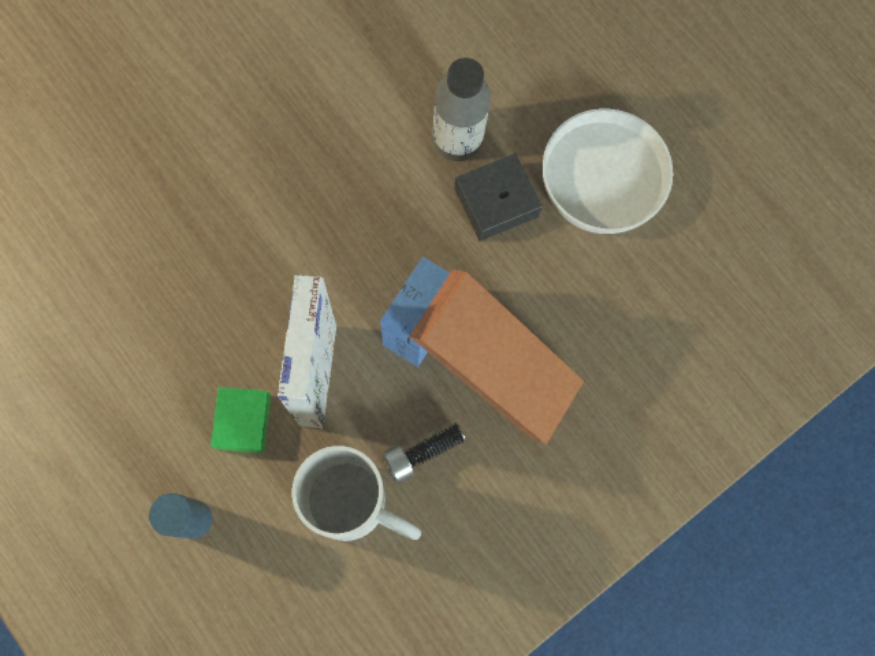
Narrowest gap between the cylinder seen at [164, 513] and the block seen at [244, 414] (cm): 4.5
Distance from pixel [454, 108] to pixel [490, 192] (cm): 9.1
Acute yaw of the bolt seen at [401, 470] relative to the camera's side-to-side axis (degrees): 28
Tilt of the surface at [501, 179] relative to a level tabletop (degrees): 0
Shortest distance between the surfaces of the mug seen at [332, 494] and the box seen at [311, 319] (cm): 3.2
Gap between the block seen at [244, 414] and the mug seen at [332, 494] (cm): 4.8
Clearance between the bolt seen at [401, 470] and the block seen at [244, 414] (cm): 10.2
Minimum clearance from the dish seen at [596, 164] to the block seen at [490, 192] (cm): 1.2
